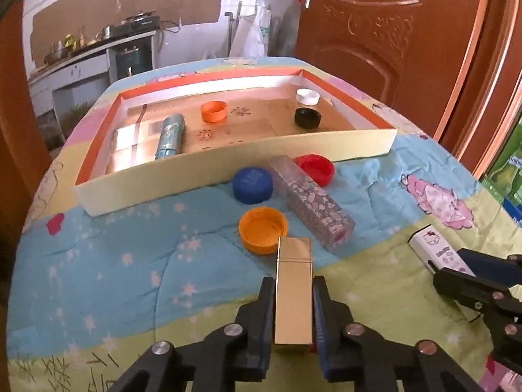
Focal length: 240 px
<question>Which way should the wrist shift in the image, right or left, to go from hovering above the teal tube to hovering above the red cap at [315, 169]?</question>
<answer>Right.</answer>
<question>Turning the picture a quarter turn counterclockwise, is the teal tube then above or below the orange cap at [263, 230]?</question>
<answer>Below.</answer>
